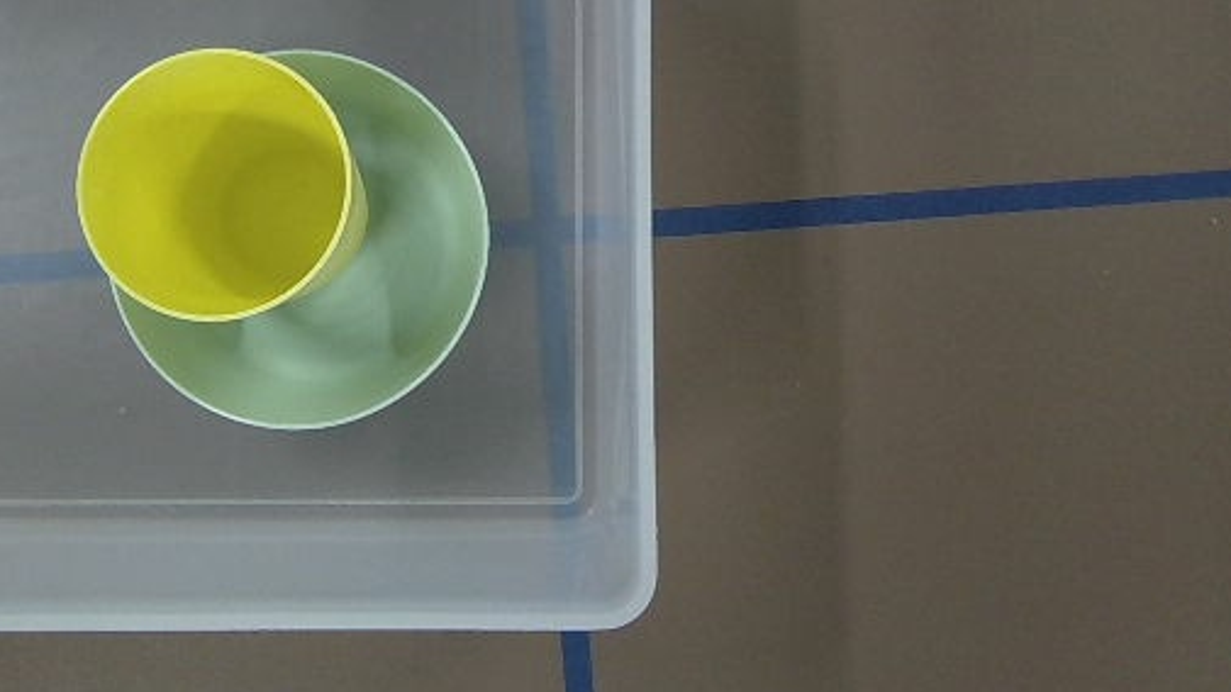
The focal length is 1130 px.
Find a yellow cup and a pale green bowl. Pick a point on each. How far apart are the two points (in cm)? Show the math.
Yellow cup: at (220, 193), depth ≈ 39.4 cm
Pale green bowl: at (335, 354), depth ≈ 39.8 cm
Difference in the image plane ≈ 6.8 cm
Depth difference = 39.8 - 39.4 = 0.4 cm
Straight-line distance = √(difference in the image plane² + depth difference²) = √(6.8² + 0.4²) = 6.8 cm
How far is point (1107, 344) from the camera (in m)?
0.408
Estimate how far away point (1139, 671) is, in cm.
40.0
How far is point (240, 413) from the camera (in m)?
0.361
